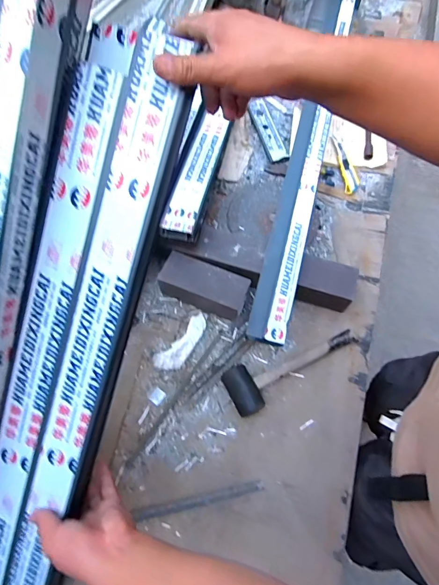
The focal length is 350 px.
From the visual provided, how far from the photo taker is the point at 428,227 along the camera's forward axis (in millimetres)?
1687

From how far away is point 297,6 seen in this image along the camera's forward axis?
110.7 cm

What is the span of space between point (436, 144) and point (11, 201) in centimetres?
42.4

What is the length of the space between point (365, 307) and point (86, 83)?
703mm

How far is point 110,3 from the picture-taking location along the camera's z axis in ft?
3.776

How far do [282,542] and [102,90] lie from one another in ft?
2.491

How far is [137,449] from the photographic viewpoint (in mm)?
704

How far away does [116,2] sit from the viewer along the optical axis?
116.2cm

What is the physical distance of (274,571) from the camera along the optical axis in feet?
2.000

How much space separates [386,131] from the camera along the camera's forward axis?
0.349m

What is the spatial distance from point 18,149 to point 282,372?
23.50 inches

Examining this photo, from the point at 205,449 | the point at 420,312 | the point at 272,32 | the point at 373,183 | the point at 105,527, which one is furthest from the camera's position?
the point at 420,312

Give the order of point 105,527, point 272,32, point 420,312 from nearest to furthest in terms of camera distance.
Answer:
point 272,32 < point 105,527 < point 420,312

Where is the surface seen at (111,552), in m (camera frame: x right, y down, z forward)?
(-0.123, 0.295, 0.393)

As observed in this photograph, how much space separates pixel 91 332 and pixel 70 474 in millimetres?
192

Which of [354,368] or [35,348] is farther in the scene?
[354,368]

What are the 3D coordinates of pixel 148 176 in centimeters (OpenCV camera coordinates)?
(-7.5, -12.3, 36.5)

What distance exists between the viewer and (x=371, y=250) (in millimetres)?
848

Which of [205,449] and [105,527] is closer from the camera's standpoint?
[105,527]

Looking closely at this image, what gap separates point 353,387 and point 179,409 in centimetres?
37.0

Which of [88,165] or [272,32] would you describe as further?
[88,165]

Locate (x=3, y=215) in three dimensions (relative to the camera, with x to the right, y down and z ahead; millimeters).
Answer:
(-213, -76, 341)

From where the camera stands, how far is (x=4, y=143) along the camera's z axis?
1.067ft
